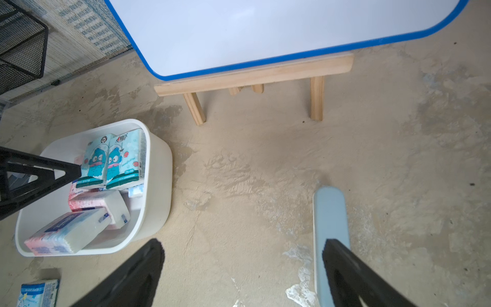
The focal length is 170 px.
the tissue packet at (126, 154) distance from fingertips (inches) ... 8.9
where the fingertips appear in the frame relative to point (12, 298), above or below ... above
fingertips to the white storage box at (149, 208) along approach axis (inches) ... 4.0
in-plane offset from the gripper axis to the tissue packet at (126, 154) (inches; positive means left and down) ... [6.5, 0.9]
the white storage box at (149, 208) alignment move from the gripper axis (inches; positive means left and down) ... [4.7, 2.7]
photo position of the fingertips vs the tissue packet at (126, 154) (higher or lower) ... lower
